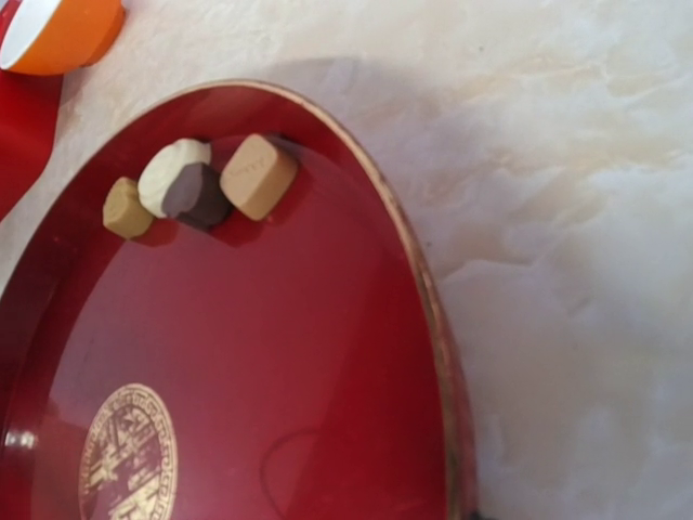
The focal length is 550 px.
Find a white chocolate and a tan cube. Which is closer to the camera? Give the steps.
White chocolate: pixel (162, 170), depth ≈ 22.0 cm
Tan cube: pixel (261, 170), depth ≈ 18.5 cm
Comparison: 18.5 < 22.0
Answer: tan cube
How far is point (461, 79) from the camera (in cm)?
17.2
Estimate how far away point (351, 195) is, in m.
0.169
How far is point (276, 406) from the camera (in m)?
0.163
